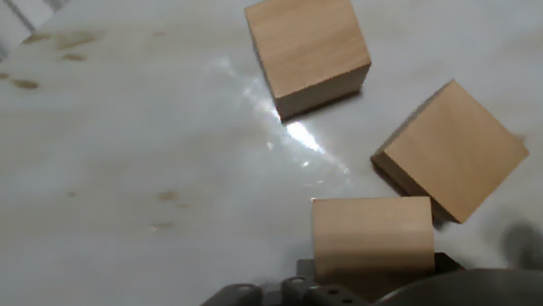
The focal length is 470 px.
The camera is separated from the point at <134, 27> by 28.8 cm.
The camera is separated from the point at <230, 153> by 27.7 cm.
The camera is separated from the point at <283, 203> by 27.2 cm.
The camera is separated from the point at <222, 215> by 27.3 cm.
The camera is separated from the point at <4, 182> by 28.3 cm.
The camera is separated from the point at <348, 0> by 23.1 cm.
